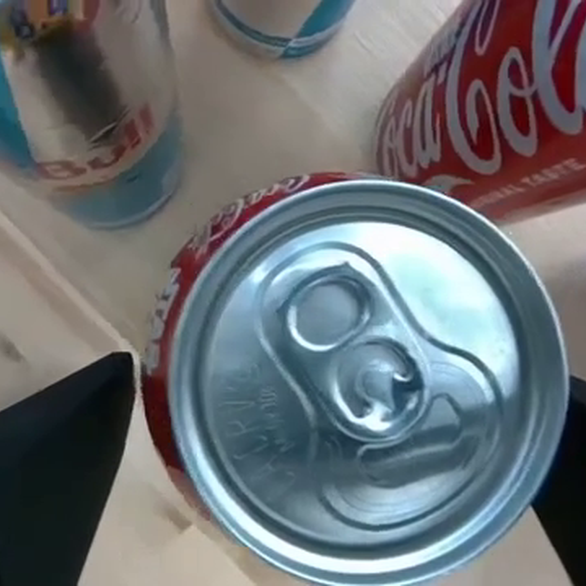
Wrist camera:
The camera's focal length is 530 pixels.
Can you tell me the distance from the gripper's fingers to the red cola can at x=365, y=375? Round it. Estimated at 4 cm.
